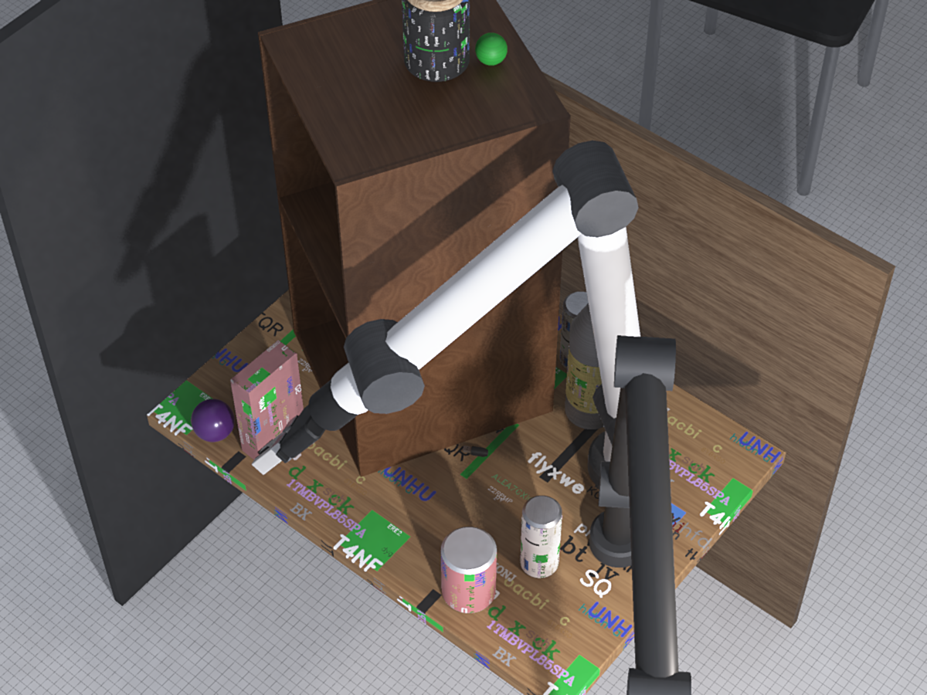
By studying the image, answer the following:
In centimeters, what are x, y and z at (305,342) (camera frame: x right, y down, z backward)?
(-23.9, -0.8, -280.2)

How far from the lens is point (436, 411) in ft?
8.566

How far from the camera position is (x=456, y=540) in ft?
8.081

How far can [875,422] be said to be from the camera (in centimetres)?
365.3

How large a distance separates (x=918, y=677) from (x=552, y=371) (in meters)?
1.098

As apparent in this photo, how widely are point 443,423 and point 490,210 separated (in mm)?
426

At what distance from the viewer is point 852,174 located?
406.5 cm

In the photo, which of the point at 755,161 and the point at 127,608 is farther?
the point at 755,161

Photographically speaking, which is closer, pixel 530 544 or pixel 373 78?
pixel 373 78

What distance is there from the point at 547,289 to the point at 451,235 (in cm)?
21.9

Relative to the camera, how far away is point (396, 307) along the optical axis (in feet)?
7.866

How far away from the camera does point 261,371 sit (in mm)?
2560

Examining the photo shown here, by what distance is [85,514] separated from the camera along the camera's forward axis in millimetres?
3525

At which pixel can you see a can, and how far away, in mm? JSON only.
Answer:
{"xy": [541, 536], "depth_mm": 2465}

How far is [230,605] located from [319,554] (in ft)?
0.626

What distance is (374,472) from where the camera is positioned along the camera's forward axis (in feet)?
8.737

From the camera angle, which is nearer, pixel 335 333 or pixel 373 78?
pixel 373 78

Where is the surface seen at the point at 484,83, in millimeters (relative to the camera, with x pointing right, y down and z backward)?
(26, -325, -2286)
